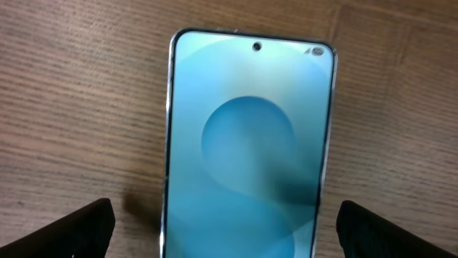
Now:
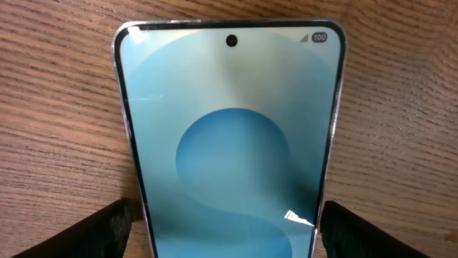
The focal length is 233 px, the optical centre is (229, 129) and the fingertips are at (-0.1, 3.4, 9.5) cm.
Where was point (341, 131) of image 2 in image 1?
[336, 148]
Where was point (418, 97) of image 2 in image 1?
[391, 117]
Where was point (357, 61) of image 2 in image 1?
[338, 93]
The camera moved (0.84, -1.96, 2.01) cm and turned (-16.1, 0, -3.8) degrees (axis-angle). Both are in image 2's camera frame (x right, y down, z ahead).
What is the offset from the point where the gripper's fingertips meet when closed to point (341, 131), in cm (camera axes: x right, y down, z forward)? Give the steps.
Match in image 1: (336, 148)
Lens distortion: small
Without the rotation = (336, 148) rotated by (16.1, 0, 3.8) degrees = (338, 89)
Shift in y = 89 - 131 = -42 px
Pixels from centre = 89 - 129 = -40 px
Depth = (focal length · move down - pixels from centre · move ahead) / shift = (233 · (-1.96) - (-40) · 2.01) / (-42) = (-456.68 - (-80.4)) / (-42) = -376.28 / (-42) = 9.0 cm
Right of the camera = (x - centre x) · depth / focal length = (341 - 229) · 9.0 / 233 = 4.3 cm
Down from the camera = (y - centre y) · depth / focal length = (131 - 129) · 9.0 / 233 = 0.1 cm
From the fingertips = (right, down, depth) - fingertips = (4.3, 0.1, 9.0) - (-0.1, 3.4, 9.5) = (4.4, -3.3, -0.5) cm
Between the fingers? no
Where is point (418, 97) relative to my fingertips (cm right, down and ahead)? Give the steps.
Match in image 1: (391, 117)
Lens distortion: small
Without the rotation = (391, 117) rotated by (16.1, 0, 3.8) degrees = (402, 60)
Shift in y = 60 - 97 = -37 px
Pixels from centre = 60 - 129 = -69 px
Depth = (focal length · move down - pixels from centre · move ahead) / shift = (233 · (-1.96) - (-69) · 2.01) / (-37) = (-456.68 - (-138.69)) / (-37) = -317.99 / (-37) = 8.6 cm
Right of the camera = (x - centre x) · depth / focal length = (418 - 229) · 8.6 / 233 = 7.0 cm
Down from the camera = (y - centre y) · depth / focal length = (97 - 129) · 8.6 / 233 = -1.2 cm
From the fingertips = (right, down, depth) - fingertips = (7.0, -1.2, 8.6) - (-0.1, 3.4, 9.5) = (7.1, -4.6, -0.9) cm
Between the fingers? no
